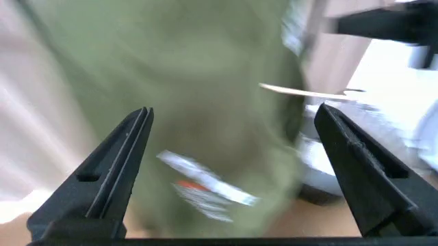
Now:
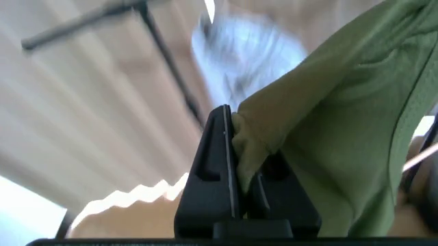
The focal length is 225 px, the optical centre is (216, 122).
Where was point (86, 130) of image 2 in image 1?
out of view
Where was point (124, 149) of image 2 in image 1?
out of view
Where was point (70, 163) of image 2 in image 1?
out of view
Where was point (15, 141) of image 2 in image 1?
out of view
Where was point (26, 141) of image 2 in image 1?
out of view
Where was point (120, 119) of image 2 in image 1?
out of view
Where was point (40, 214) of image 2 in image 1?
out of view
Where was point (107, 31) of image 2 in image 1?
out of view
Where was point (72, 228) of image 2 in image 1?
out of view
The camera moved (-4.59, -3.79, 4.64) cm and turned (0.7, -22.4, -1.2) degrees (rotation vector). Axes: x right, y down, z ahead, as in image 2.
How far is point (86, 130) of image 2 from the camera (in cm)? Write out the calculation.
Same point in image 1: out of view, so can't triangulate
Depth by eye ~ 100.4 cm
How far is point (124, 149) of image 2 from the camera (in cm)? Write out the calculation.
Same point in image 1: out of view, so can't triangulate
Depth by eye ~ 111.3 cm
